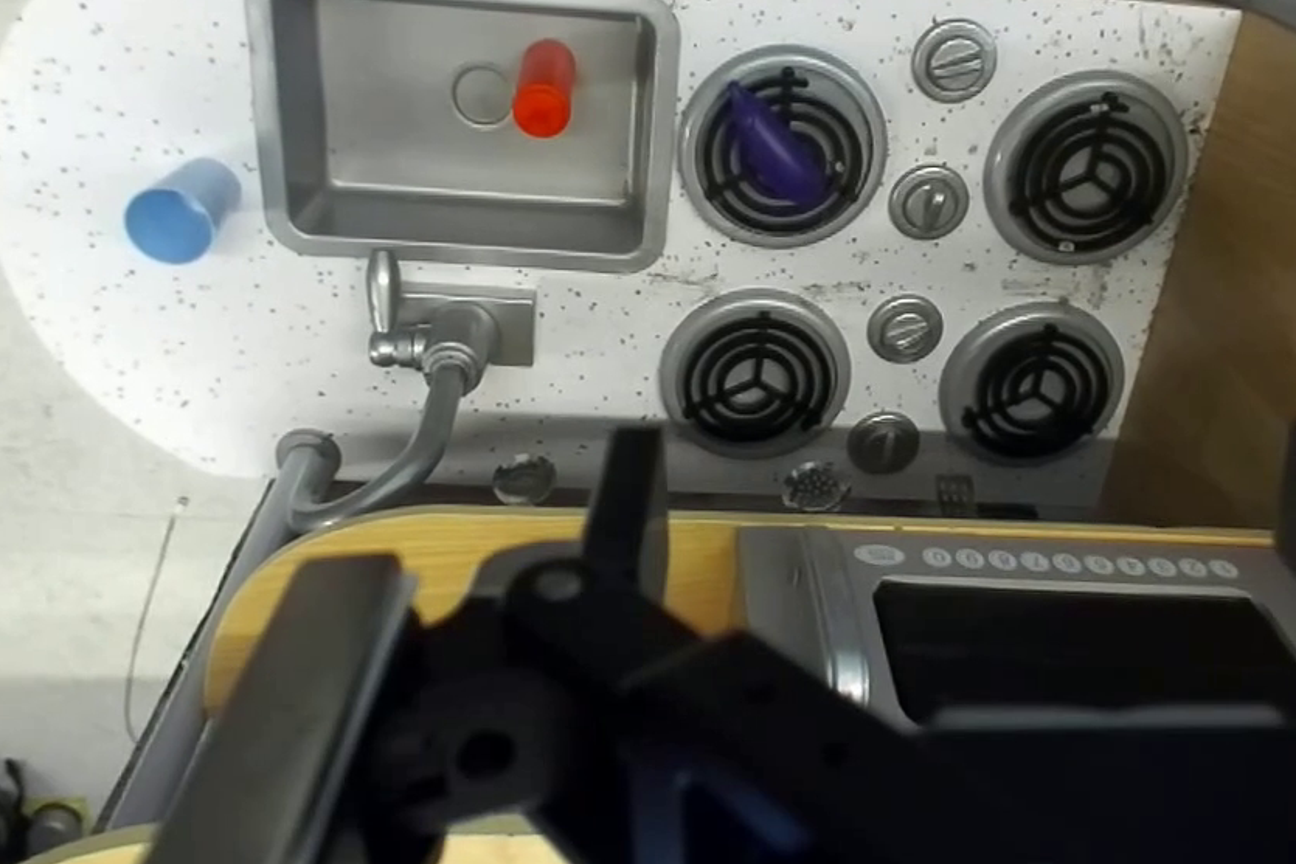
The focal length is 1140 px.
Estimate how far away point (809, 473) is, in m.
0.75
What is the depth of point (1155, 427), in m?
0.78
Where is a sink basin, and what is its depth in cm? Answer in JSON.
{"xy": [408, 171], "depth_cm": 76.8}
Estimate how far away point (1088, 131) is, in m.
0.72
